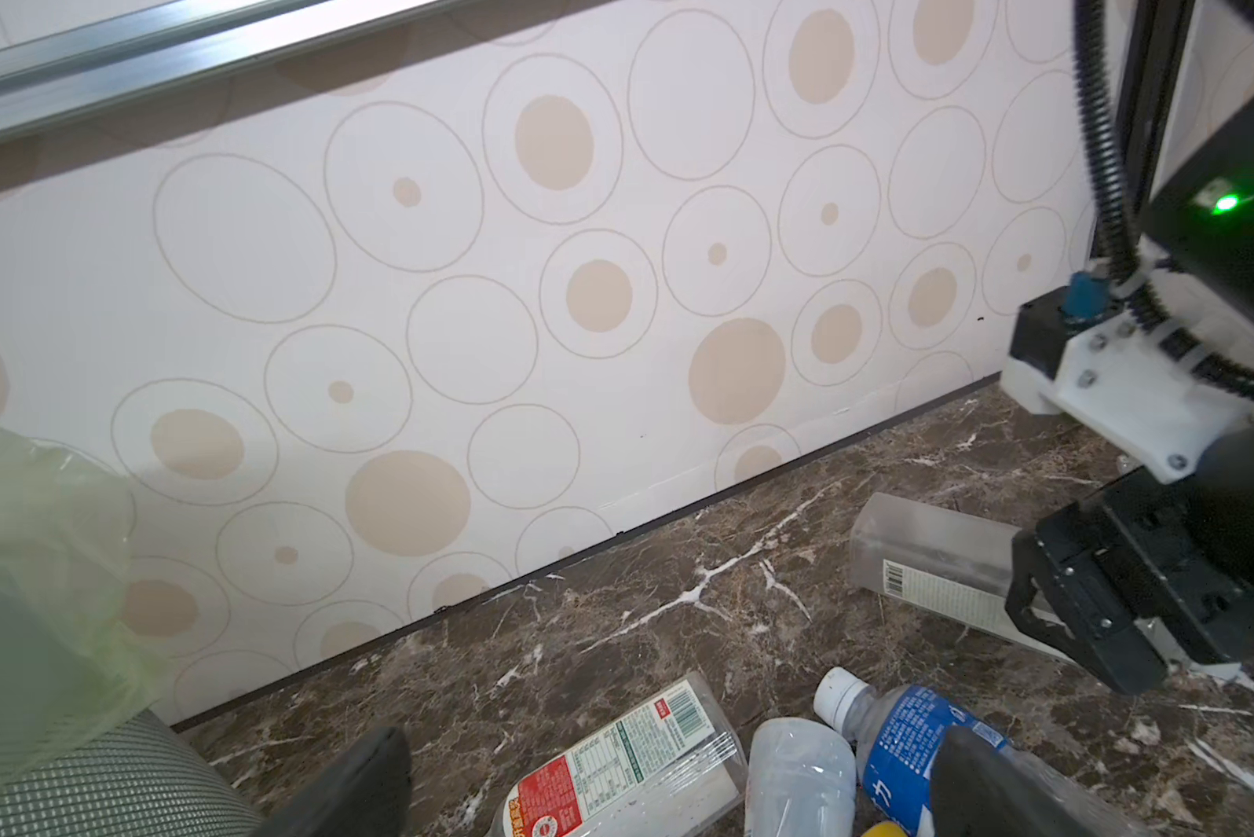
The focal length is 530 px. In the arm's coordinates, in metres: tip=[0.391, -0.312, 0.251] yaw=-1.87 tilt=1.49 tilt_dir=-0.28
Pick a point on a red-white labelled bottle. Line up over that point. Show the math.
Red-white labelled bottle: at (616, 783)
Going straight down, the gripper lands: below the image
Gap right in the image ~ -0.072 m
Gap up in the image ~ 0.097 m
Image right, in the arm's axes = (cos(yaw), sin(yaw)) = (cos(-1.87), sin(-1.87)) = (-0.295, -0.956)
Image up, in the arm's axes = (-sin(yaw), cos(yaw)) = (0.956, -0.295)
Move = gap right * image right + gap up * image up = -0.072 * (-0.295, -0.956) + 0.097 * (0.956, -0.295) = (0.114, 0.040) m
Goal = tip + move = (0.391, -0.312) + (0.114, 0.040) = (0.505, -0.272) m
Length of the move = sqrt(0.114**2 + 0.040**2) = 0.121 m
Lined up to begin with (within 0.02 m)? 0.121 >= 0.02, so no
